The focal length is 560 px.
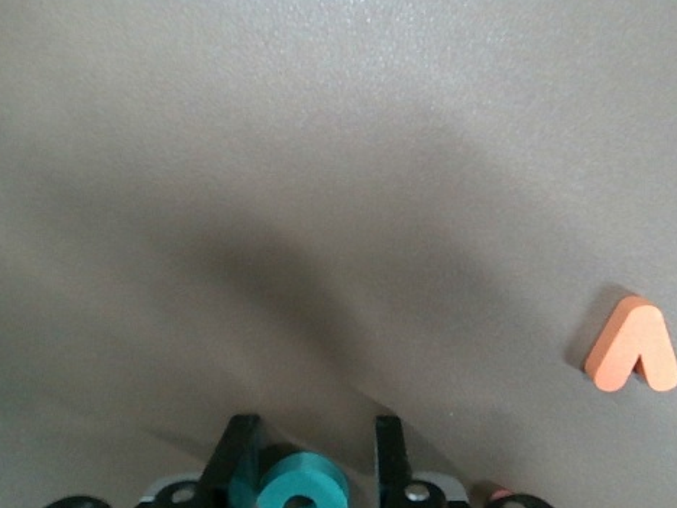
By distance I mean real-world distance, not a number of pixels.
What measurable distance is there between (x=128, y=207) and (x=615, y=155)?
121 millimetres

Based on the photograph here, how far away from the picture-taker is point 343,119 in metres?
0.134

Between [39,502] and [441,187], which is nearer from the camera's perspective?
[441,187]

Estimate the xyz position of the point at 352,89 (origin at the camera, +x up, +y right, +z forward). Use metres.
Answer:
(0.039, 0.003, 0.132)

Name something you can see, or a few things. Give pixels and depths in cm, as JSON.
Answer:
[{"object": "orange angular letter", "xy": [632, 346], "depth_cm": 14.1}]

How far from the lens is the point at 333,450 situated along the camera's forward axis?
0.157 m

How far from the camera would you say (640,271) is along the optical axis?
0.143 meters

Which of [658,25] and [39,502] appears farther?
[39,502]

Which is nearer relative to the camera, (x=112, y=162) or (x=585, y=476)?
(x=112, y=162)

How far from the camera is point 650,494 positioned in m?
0.160

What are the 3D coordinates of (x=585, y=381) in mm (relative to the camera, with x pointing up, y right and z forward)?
(-34, 67, 151)

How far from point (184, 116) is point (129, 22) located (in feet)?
0.080

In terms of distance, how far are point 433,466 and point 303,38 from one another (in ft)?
0.391

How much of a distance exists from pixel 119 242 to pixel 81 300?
0.019m

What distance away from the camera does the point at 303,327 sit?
14.8cm

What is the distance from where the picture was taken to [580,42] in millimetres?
129

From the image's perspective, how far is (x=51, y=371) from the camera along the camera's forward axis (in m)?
0.152

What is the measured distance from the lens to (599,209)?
0.455 feet
